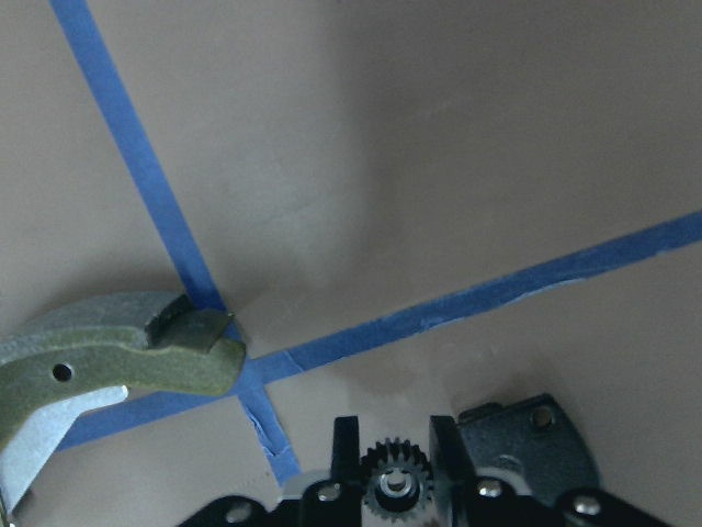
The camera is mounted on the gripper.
distance from the small toothed bearing gear at [393, 485] to the spot at pixel [323, 155]?
=> 10.0 centimetres.
distance from the spot at pixel [151, 460] to the olive-green brake shoe at [110, 357]?
=> 5.3 centimetres.
distance from the spot at pixel [347, 447] to the spot at pixel [231, 336]?
=> 6.0 centimetres.
distance from the spot at pixel [58, 139] to the spot at pixel [409, 190]?
=> 11.2 centimetres.
Work out how far the olive-green brake shoe at [110, 357] is from the camera's viewpoint.
=> 15.7 centimetres.
From this vantage point, how far off is the small toothed bearing gear at [393, 485]?
=> 14.4 centimetres.
